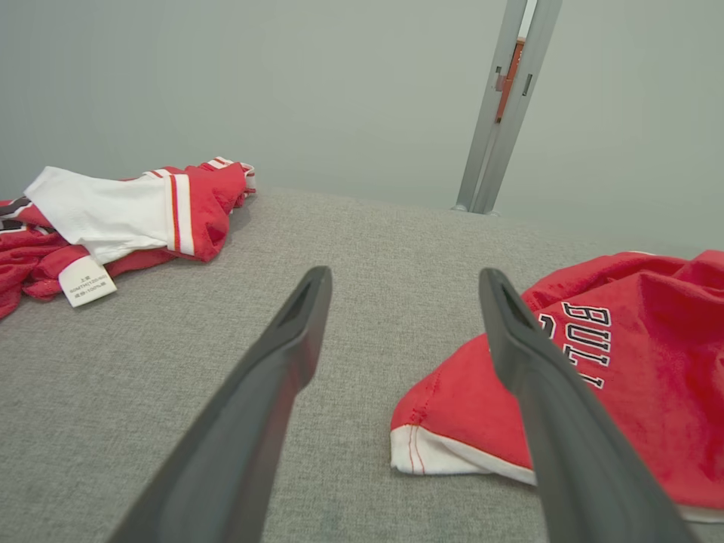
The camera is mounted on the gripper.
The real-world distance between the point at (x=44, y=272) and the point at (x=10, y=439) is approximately 11 cm.
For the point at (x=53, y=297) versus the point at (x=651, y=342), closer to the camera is the point at (x=651, y=342).
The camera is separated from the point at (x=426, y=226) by 38 cm.
